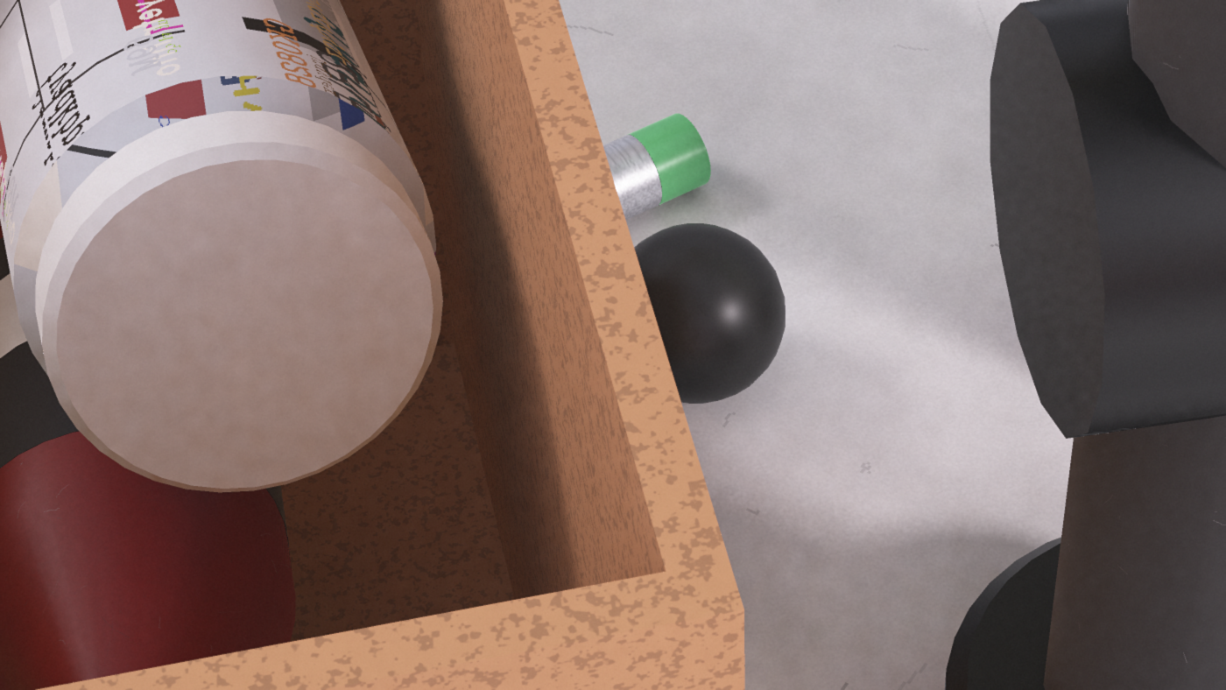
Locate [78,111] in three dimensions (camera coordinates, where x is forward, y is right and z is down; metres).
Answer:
(0.460, -0.085, -0.037)

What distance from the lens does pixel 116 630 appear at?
0.47 m

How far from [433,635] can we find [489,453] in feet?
0.91

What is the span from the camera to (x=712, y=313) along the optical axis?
62.1cm

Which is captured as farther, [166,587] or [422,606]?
[422,606]

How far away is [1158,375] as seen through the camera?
42.8cm

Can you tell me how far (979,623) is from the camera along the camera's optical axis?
0.56 meters

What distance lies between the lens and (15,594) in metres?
0.48

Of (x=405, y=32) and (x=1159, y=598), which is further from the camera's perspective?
(x=405, y=32)

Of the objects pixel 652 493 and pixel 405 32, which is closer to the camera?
pixel 652 493

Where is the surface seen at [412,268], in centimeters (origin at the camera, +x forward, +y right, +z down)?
(45.8, -3.2, -1.2)

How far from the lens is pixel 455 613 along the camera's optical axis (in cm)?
33.4

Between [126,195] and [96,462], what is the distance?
6.6cm

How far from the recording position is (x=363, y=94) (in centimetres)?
47.5

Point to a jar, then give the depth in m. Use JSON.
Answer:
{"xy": [213, 233], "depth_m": 0.446}

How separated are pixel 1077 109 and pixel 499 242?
111mm

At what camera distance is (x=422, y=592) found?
612 mm

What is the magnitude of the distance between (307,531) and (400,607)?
0.098ft
